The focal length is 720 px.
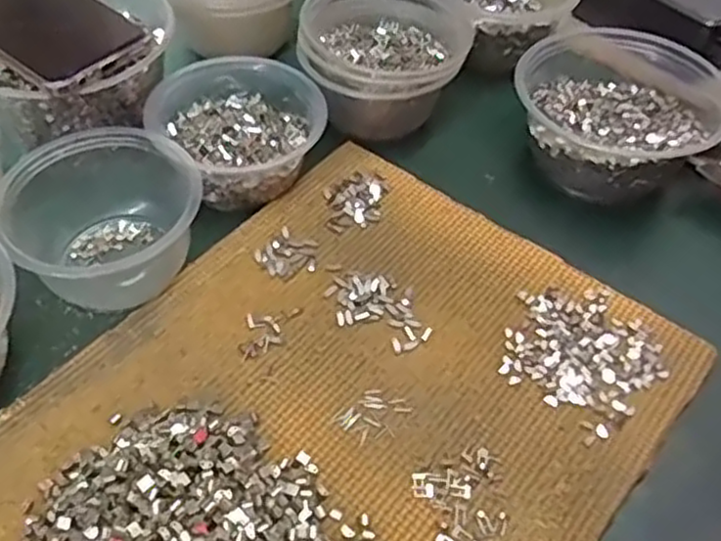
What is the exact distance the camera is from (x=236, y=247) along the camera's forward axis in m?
0.445

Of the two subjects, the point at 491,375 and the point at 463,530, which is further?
the point at 491,375

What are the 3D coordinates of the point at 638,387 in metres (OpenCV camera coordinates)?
(0.147, 0.062, 0.390)

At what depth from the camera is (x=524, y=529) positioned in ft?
1.115

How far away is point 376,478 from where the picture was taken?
1.156ft

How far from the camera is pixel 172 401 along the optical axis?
1.229 feet

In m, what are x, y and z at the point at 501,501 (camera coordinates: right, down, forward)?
(0.067, 0.110, 0.347)

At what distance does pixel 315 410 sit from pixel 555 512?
0.126 meters

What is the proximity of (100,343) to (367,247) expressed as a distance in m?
0.169

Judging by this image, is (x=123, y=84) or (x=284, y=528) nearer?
(x=284, y=528)

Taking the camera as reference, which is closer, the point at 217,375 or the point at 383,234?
the point at 217,375

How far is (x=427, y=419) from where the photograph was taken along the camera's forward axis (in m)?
0.376

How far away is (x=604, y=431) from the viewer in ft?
1.218

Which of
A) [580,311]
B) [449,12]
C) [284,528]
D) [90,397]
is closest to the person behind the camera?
[284,528]

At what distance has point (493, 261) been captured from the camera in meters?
0.444

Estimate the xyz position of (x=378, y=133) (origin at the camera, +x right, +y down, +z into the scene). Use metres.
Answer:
(0.012, -0.098, 0.517)

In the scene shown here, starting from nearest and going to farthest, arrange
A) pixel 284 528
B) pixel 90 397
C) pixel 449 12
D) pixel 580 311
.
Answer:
pixel 284 528 → pixel 90 397 → pixel 580 311 → pixel 449 12

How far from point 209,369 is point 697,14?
438 mm

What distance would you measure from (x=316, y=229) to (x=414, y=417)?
0.464 ft

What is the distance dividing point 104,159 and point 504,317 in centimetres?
28.6

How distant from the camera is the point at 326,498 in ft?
1.124

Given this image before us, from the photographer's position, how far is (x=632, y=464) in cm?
36.3

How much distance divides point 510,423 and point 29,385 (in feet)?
0.855
